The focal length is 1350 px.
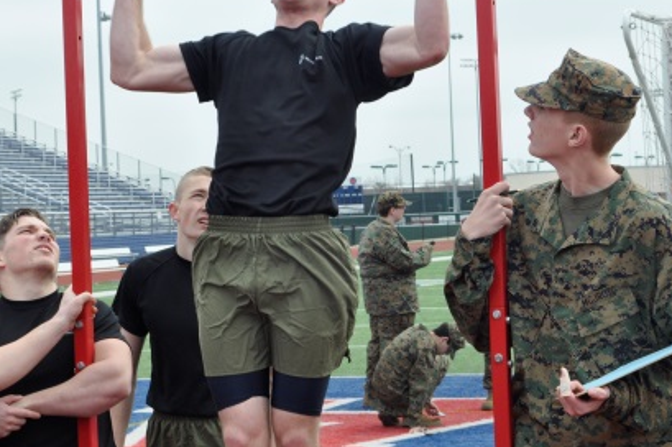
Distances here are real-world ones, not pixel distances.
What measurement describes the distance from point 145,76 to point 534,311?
4.32 ft

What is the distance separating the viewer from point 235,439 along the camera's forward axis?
12.1ft

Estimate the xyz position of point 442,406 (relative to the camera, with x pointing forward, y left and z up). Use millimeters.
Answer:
(10966, -865, -1483)

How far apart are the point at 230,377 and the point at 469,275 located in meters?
0.73

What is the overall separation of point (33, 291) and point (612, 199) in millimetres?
1880

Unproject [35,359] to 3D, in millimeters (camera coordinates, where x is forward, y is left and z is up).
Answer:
(3855, 853, -384)

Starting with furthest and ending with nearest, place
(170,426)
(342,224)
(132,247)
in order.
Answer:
(342,224) → (132,247) → (170,426)

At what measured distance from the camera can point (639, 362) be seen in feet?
10.2

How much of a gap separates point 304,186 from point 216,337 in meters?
0.48

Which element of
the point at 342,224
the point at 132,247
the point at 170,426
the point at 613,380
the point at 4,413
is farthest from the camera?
the point at 342,224

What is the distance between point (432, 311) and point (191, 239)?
15.6 m

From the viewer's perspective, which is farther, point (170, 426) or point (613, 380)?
point (170, 426)

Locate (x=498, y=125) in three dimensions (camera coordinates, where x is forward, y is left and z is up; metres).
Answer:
(3.53, -0.43, 0.26)

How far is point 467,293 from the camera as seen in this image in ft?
11.4

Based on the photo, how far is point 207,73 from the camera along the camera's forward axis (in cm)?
390

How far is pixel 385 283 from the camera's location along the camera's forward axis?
35.6ft

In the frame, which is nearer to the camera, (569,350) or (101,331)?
(569,350)

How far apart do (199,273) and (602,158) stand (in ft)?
3.81

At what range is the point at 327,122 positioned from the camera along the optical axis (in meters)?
3.74

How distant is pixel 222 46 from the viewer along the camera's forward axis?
3.88 meters

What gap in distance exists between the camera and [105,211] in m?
38.5

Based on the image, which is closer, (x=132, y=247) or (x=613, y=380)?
(x=613, y=380)

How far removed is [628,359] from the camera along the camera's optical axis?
329 centimetres
